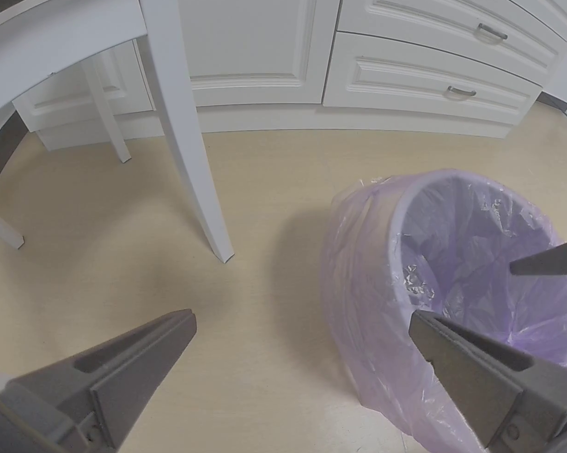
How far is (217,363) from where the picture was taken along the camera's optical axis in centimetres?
32.5

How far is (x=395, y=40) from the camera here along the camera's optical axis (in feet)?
1.255

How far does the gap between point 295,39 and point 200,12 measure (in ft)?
0.619

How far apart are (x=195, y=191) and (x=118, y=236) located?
0.295 metres

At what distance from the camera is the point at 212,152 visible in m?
0.543

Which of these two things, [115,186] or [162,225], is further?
[115,186]

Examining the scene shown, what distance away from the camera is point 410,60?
16.61 inches

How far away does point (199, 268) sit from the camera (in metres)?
0.397

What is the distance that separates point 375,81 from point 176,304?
615mm

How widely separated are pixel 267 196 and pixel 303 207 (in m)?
0.077

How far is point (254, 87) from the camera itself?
1.544 feet

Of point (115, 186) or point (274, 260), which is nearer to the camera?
point (274, 260)

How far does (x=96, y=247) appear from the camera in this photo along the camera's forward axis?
15.79 inches

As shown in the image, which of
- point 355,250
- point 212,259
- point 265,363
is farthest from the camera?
point 212,259

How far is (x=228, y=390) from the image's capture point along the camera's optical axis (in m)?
0.307

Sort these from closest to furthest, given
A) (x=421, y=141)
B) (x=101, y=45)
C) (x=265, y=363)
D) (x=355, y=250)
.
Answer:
(x=101, y=45)
(x=355, y=250)
(x=265, y=363)
(x=421, y=141)

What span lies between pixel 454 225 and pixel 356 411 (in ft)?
0.955

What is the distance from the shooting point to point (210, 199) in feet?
0.873

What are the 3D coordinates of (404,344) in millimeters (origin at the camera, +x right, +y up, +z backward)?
(73, -75, -131)

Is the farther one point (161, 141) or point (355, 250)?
point (161, 141)

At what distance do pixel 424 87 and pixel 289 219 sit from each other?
48.9 centimetres

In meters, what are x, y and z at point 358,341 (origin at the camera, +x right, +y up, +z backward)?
(0.061, -0.099, -0.188)

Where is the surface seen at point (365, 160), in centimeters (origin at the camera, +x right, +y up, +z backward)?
(20.2, 16.0, -55.1)
